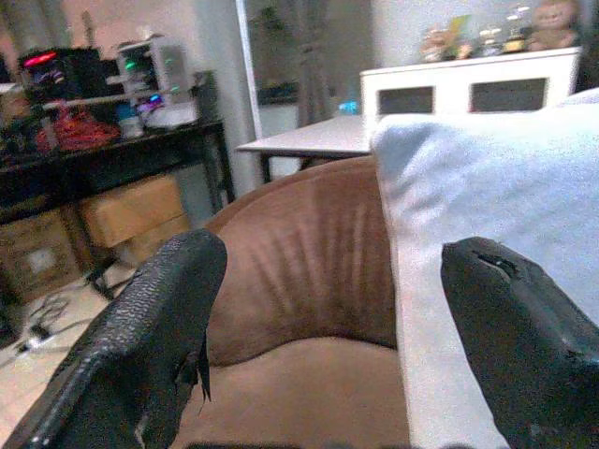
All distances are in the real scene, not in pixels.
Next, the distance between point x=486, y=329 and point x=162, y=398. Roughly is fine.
7 centimetres.
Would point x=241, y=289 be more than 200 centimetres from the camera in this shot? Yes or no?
No.
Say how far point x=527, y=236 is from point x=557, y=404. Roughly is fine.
16 centimetres.
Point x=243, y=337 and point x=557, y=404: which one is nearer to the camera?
Point x=557, y=404.
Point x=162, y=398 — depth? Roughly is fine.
7 centimetres.
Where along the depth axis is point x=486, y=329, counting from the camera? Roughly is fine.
8 centimetres.
